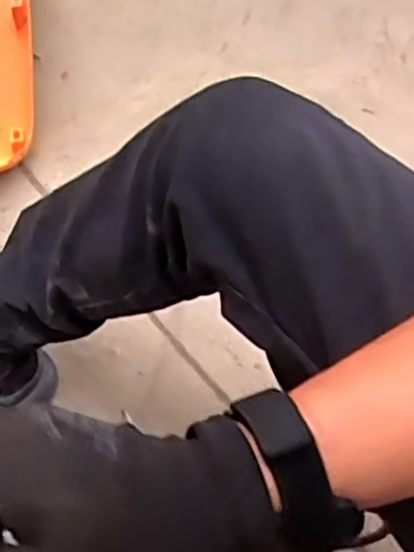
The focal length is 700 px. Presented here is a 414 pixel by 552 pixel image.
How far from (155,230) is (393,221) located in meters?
0.16

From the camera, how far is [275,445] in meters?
0.28

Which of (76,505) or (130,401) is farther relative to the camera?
(130,401)

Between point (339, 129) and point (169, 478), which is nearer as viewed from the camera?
point (169, 478)

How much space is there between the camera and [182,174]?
0.42 m

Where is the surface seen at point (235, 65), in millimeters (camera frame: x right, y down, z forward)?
(39, -284, 916)

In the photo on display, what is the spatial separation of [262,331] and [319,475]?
150 mm

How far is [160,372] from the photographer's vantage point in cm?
77.4

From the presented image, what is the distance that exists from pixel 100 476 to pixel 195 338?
527 mm

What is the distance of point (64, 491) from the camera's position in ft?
0.82

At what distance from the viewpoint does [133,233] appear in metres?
0.48

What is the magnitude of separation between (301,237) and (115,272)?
0.539ft

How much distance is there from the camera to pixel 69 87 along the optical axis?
0.98m

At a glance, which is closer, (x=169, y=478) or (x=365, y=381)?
(x=169, y=478)

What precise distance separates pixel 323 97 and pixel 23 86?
41.7 centimetres

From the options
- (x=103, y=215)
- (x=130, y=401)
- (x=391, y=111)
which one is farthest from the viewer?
(x=391, y=111)

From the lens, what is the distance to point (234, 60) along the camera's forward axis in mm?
917

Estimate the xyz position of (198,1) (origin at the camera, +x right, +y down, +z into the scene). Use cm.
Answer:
(-1.3, -45.6, 110.8)

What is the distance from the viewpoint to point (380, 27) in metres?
1.11

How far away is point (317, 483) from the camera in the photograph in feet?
0.94

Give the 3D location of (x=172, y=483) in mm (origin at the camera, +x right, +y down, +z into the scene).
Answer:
(-13, 74, 267)

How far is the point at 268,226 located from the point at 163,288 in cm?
13.9

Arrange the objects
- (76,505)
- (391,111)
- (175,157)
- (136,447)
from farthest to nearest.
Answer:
(391,111)
(175,157)
(136,447)
(76,505)
